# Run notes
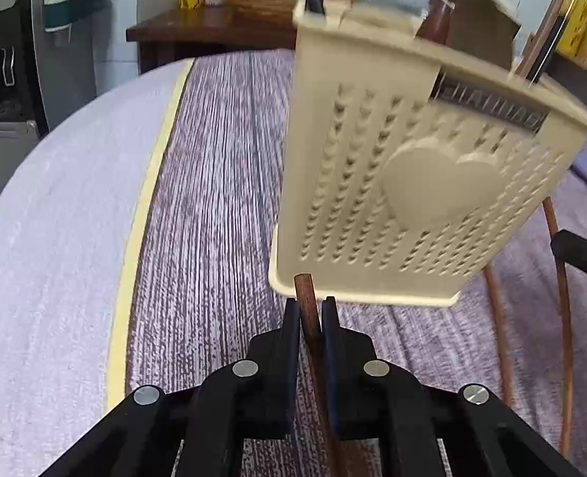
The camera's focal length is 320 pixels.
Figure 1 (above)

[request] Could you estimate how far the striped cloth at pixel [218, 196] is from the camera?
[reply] about 24.5 cm
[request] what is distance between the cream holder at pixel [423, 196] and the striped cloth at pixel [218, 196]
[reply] about 16.3 cm
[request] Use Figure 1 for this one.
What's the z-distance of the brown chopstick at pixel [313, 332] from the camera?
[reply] about 12.3 cm
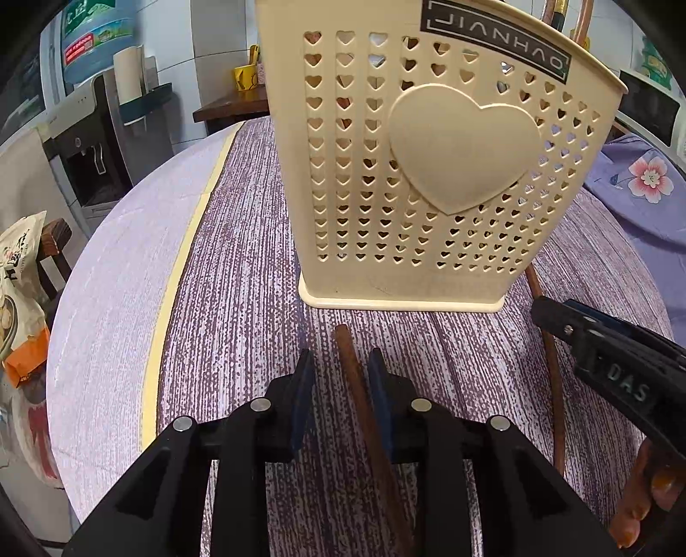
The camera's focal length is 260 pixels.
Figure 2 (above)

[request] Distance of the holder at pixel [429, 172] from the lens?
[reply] about 8.1 cm
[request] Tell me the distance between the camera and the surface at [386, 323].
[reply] about 14.5 cm
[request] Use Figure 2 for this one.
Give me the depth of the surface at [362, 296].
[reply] about 14.6 cm
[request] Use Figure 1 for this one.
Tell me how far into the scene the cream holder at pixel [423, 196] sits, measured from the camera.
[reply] about 12.8 cm
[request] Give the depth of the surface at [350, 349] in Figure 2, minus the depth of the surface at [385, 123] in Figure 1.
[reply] 2.8 cm
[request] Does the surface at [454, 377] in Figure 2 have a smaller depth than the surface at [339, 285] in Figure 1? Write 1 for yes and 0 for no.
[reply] 1
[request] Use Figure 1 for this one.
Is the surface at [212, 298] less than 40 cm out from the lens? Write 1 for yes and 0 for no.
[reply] 1
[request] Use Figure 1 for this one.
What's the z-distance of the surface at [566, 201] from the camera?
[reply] about 33.0 cm
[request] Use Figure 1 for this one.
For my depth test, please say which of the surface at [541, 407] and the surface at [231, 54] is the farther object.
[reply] the surface at [231, 54]
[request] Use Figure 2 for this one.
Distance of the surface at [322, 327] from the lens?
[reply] about 14.3 cm
